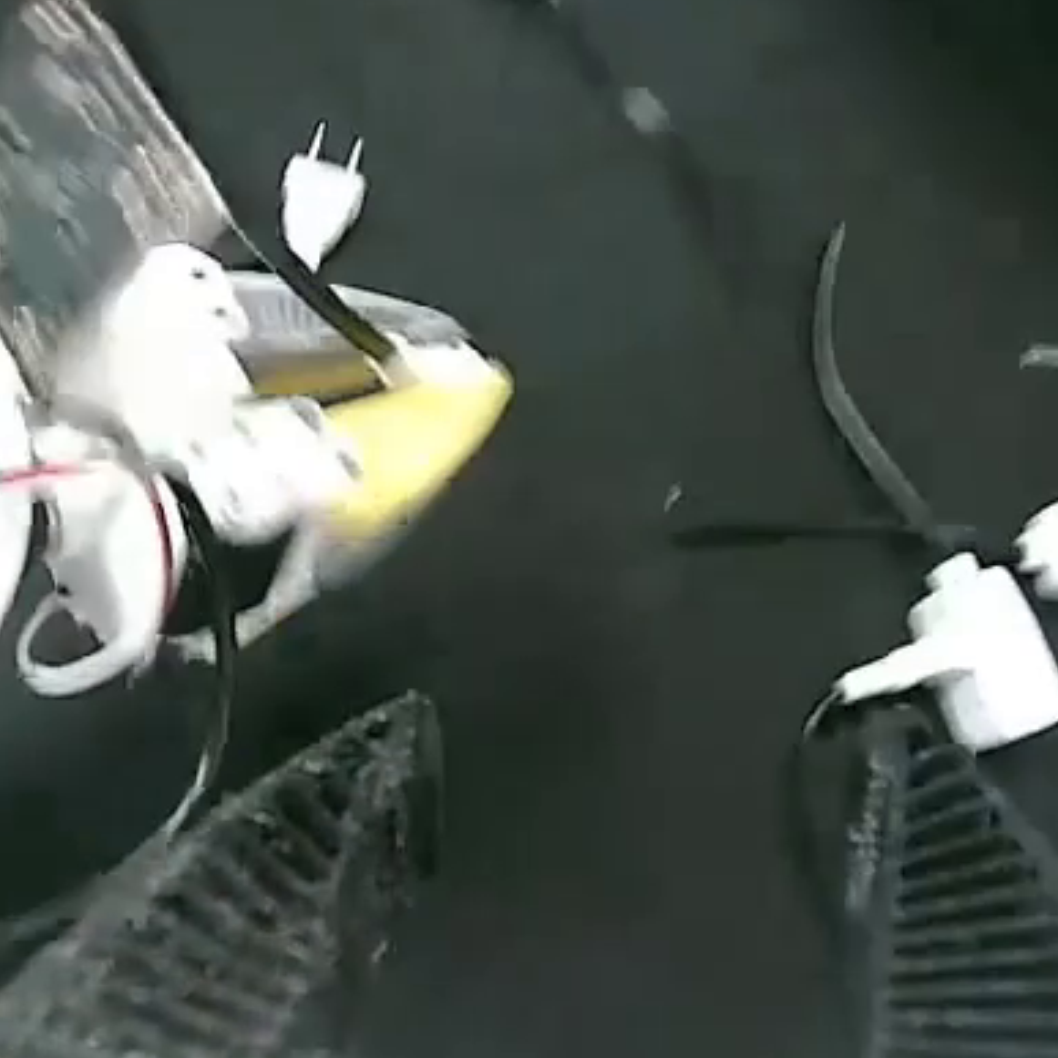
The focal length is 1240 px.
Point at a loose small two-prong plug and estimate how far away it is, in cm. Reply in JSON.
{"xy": [323, 187], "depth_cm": 40.4}
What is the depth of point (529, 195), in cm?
42.5
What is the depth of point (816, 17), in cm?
47.5
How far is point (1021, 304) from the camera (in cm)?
45.3
